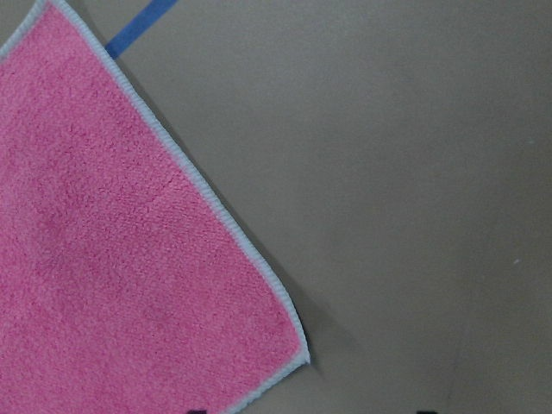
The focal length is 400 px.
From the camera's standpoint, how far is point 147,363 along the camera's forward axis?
21.2 centimetres

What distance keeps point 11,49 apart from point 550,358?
32.2 centimetres

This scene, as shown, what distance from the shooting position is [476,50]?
172 mm

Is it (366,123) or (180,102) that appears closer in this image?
(366,123)

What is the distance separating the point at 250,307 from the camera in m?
0.198

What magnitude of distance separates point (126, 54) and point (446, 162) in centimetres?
17.3

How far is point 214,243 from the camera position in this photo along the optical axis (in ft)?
0.664

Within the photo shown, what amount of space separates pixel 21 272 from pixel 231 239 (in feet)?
0.446

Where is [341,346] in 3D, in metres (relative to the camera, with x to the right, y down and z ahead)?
(0.031, 0.067, 0.190)

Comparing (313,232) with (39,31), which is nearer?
(313,232)

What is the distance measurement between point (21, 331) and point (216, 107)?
0.176 meters

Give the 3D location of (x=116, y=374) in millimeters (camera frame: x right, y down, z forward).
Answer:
(-87, 92, 217)

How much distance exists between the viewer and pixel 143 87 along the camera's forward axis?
213 millimetres

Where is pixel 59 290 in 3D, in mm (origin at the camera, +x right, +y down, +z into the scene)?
(-125, 49, 228)

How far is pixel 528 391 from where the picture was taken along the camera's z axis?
6.69 inches

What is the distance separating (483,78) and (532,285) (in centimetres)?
9.1

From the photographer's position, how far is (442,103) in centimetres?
17.6

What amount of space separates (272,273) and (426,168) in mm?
87

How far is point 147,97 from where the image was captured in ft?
0.697

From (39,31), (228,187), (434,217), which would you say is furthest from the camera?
(39,31)

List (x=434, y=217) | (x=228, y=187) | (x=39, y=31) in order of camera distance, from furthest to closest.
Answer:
(x=39, y=31) → (x=228, y=187) → (x=434, y=217)

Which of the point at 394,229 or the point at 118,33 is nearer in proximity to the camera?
the point at 394,229

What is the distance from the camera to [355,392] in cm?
18.8
